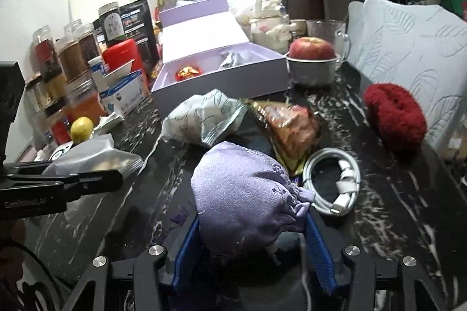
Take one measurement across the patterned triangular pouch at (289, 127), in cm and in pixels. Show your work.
Physical size ≈ 4.5 cm
Endpoints: (269, 139), (312, 115)
Size in pixels = √((312 − 269)² + (139 − 115)²) = 49 px
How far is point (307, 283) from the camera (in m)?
0.112
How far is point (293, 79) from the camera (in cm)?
32.9
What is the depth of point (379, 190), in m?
0.158
